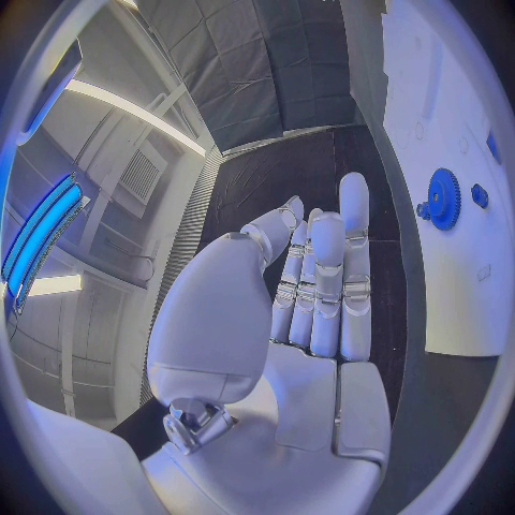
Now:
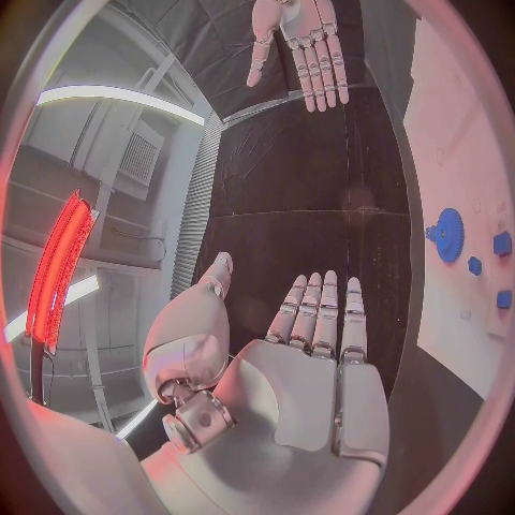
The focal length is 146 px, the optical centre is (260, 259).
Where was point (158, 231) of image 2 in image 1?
[149, 250]
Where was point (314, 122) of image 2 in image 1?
[306, 159]
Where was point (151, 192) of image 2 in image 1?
[148, 212]
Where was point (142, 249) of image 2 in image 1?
[131, 266]
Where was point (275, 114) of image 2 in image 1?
[270, 151]
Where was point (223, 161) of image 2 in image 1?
[219, 191]
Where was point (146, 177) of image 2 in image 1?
[145, 196]
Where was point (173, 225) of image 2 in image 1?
[164, 247]
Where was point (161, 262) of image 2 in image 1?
[148, 282]
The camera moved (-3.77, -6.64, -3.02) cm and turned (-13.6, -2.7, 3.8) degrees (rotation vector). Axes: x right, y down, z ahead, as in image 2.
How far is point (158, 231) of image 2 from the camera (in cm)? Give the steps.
Same point in image 1: (149, 250)
Lens distortion: too large to triangulate
Depth by eye ≈ 138.8 cm
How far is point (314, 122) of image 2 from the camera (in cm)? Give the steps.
Same point in image 1: (306, 159)
Lens distortion: too large to triangulate
Depth by eye ≈ 76.5 cm
